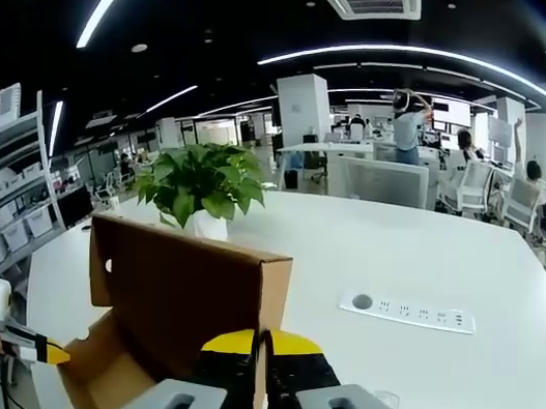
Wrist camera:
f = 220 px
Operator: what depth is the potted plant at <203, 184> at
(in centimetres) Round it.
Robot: Approximately 53 centimetres.
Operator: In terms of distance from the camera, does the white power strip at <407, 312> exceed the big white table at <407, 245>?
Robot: No.
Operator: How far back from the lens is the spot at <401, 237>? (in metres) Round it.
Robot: That's 0.57 metres.
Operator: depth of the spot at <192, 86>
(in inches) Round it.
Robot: About 179 inches.
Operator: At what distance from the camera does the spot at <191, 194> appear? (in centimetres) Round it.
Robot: 51 centimetres, roughly.
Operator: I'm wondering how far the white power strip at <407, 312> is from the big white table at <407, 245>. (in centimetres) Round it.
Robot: My estimate is 26 centimetres.
